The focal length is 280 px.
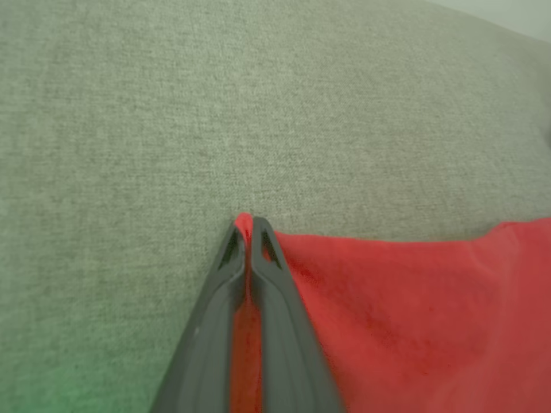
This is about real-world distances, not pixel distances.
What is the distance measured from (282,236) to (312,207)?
19 millimetres

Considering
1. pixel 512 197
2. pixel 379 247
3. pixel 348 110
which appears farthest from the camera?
pixel 512 197

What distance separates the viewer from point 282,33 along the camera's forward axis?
0.14 m

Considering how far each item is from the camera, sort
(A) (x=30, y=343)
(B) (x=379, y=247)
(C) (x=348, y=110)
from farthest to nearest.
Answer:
(C) (x=348, y=110)
(B) (x=379, y=247)
(A) (x=30, y=343)

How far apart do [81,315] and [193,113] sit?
0.258 feet

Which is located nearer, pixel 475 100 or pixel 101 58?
pixel 101 58

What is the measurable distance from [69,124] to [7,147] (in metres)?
0.02

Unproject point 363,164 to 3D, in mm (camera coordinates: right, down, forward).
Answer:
(39, -19, 132)

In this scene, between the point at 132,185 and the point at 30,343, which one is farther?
the point at 132,185

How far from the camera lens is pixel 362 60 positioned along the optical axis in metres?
0.16

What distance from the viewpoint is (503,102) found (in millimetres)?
213

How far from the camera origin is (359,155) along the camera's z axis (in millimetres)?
132

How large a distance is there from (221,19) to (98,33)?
57 millimetres

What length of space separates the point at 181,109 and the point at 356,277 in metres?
0.09

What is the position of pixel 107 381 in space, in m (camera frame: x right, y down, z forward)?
(-0.046, 0.048, 0.069)

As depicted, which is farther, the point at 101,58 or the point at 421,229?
the point at 421,229

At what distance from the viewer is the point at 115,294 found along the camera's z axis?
2.99 inches

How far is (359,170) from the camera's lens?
0.13 meters

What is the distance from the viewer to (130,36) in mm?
109

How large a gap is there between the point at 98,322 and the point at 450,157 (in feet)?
0.59

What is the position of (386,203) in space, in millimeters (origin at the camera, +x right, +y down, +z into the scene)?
(49, -1, 129)

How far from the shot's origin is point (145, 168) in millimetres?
91

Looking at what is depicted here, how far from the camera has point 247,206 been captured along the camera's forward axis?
10.2 centimetres
